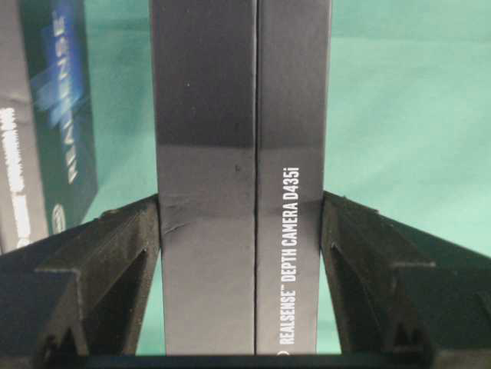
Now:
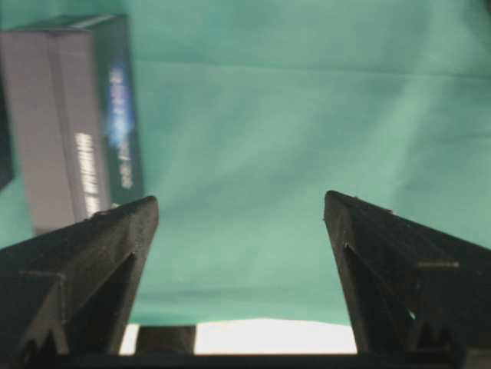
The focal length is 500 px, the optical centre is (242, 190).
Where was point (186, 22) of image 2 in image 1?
out of view
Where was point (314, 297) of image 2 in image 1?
hidden
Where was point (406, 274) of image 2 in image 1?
on the gripper
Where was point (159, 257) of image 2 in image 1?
hidden
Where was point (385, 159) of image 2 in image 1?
out of view
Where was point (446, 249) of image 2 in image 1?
on the gripper
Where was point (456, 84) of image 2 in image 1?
out of view
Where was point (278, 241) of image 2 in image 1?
hidden
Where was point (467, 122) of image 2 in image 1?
out of view
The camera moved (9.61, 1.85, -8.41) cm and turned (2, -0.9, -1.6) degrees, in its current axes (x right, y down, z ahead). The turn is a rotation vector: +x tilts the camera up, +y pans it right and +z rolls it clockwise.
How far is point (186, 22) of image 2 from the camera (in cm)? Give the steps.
Same point in image 1: out of view, so can't triangulate
Depth ≈ 35.4 cm
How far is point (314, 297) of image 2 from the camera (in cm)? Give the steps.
Same point in image 1: hidden, so can't triangulate
Depth ≈ 44.3 cm
